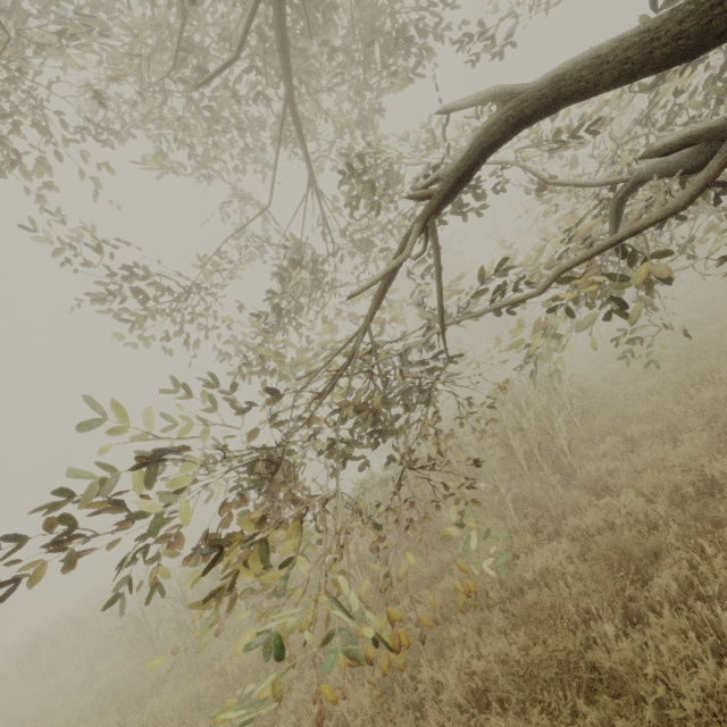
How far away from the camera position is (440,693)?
3.91 m

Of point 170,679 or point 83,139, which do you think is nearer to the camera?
point 83,139

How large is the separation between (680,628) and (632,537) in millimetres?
994

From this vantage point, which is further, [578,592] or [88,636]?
[88,636]

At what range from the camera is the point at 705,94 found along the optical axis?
14.4ft

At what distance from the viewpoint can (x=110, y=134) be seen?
5.81 m

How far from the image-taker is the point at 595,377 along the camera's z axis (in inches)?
444

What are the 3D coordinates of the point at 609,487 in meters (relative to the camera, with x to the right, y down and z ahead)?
(4.01, 2.03, 5.92)

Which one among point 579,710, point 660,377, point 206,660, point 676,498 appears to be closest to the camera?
point 579,710

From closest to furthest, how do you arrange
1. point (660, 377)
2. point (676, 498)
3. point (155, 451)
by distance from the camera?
point (155, 451), point (676, 498), point (660, 377)

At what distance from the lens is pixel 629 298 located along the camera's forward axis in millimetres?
16562

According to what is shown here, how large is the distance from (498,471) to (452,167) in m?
7.38

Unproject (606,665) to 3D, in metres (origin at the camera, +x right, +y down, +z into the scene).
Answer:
(2.01, 2.50, 3.01)

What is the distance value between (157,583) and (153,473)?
115cm

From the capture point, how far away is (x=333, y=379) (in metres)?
3.53

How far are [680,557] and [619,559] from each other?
0.54 m

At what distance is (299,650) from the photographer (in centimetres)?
598

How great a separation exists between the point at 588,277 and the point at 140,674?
42.5ft

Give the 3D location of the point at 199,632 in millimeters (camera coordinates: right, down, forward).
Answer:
(-1100, 1800, 2436)

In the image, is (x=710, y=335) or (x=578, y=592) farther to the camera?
(x=710, y=335)

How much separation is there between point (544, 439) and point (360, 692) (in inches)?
203

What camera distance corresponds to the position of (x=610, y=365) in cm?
1248

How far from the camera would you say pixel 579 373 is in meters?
14.2
